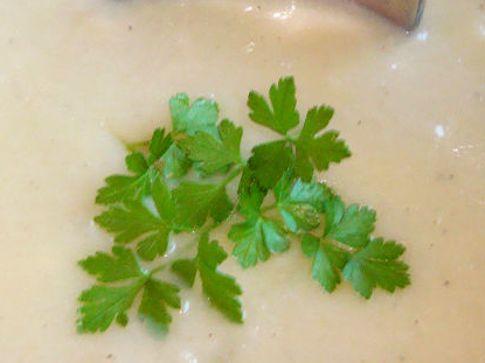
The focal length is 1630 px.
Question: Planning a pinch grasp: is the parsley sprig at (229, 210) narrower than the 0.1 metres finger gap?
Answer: Yes.

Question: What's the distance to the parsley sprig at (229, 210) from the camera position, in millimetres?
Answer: Maybe 305 millimetres.

